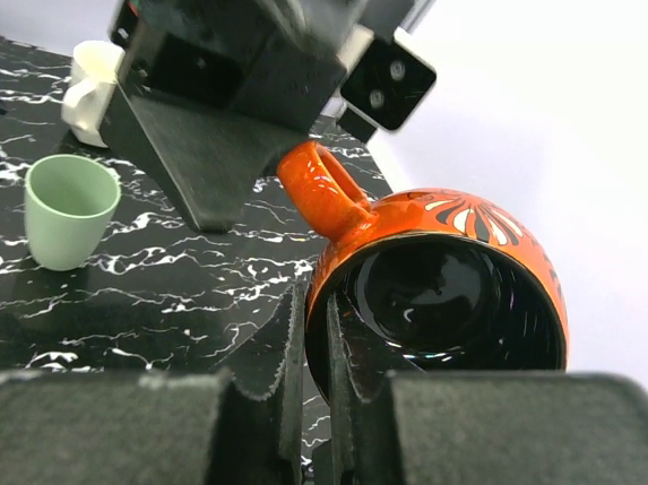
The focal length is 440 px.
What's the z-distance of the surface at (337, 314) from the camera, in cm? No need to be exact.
11 cm or so.
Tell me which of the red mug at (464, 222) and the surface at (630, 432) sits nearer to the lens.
The surface at (630, 432).
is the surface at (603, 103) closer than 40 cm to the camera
no
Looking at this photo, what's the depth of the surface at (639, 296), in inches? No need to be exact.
That's 24 in.
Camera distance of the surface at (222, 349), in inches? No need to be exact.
20 in.
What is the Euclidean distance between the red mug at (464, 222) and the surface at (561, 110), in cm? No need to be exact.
I'd say 70 cm.
